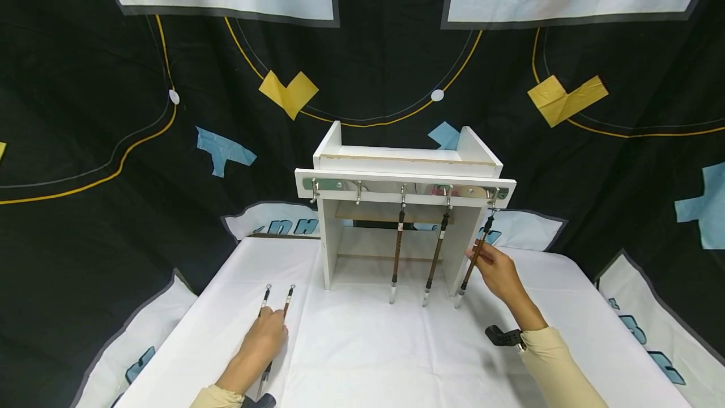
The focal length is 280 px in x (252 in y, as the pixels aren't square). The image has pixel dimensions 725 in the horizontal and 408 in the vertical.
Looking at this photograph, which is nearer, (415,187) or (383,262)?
(383,262)

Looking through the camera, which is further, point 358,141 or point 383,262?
point 383,262

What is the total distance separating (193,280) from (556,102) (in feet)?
3.023

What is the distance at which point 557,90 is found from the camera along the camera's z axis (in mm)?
565

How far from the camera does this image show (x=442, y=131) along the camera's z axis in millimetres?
678

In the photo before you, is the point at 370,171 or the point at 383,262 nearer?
the point at 370,171

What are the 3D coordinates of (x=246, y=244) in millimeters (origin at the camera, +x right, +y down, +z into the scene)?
(-370, 138, 825)

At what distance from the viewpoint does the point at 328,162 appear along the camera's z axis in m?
0.470

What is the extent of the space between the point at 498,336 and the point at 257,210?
71.0 cm

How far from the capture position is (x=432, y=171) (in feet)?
1.544

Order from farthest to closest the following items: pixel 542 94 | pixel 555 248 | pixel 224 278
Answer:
pixel 555 248, pixel 224 278, pixel 542 94

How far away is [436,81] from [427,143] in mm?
169

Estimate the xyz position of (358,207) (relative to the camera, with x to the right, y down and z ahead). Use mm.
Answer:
(-31, 13, 725)

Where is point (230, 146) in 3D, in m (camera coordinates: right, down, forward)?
(-0.332, -0.151, 0.656)

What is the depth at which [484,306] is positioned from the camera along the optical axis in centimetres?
65.3

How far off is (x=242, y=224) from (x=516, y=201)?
0.788 meters

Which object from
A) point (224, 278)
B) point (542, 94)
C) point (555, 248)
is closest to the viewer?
point (542, 94)

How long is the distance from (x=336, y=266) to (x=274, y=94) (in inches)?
19.71

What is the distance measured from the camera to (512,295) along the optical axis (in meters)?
0.490

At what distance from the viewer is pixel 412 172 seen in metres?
0.473

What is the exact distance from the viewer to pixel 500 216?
31.85 inches

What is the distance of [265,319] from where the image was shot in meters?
0.538

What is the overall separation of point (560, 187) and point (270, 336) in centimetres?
75.9
